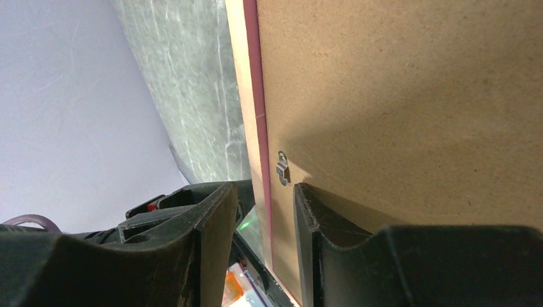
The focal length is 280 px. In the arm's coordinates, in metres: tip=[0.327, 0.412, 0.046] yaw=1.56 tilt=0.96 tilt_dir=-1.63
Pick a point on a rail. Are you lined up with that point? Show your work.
Rail: pixel (251, 115)
Where the gripper would land if it went straight down: (288, 174)
Gap right in the picture: about -0.029 m
Gap up in the picture: about 0.025 m
Picture right, in the arm's axes = (cos(yaw), sin(yaw)) = (cos(1.56), sin(1.56)) = (0.011, 1.000)
Picture up, in the arm's axes = (-sin(yaw), cos(yaw)) = (-1.000, 0.011)
Move = gap right * picture right + gap up * picture up = -0.029 * (0.011, 1.000) + 0.025 * (-1.000, 0.011) = (-0.025, -0.029) m
New position = tip + move = (0.327, 0.412) + (-0.025, -0.029) = (0.302, 0.383) m
Distance to move = sqrt((-0.025)^2 + (-0.029)^2) = 0.038 m
Lined up (within 0.02 m)? 0.038 >= 0.02, so no
